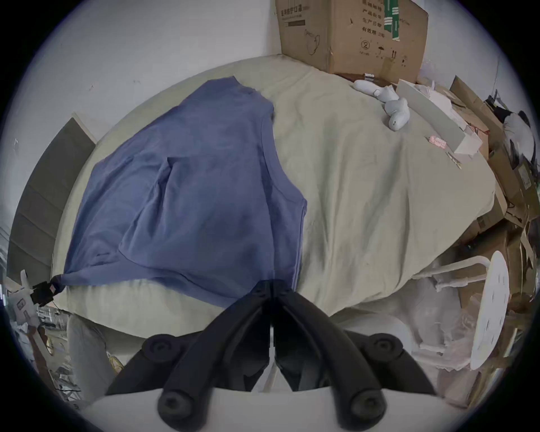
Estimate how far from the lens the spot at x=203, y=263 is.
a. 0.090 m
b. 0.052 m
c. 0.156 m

c

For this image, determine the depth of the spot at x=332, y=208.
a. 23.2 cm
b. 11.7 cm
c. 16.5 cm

c

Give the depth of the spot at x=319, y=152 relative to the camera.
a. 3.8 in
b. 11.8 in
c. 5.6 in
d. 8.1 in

d

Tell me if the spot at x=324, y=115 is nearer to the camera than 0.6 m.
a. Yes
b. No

a

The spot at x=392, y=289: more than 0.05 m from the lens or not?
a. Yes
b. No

a

